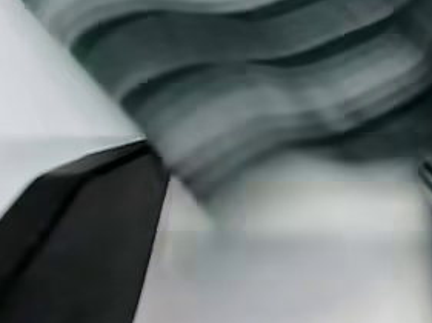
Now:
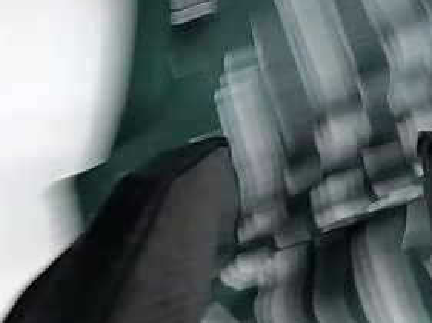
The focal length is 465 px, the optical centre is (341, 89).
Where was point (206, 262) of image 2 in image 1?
on the gripper
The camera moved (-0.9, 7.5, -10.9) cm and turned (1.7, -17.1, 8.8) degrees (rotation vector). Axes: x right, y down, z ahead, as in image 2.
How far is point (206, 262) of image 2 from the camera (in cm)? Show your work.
Match in image 1: it moves with the camera, so can't triangulate
Estimated depth ≈ 8.6 cm
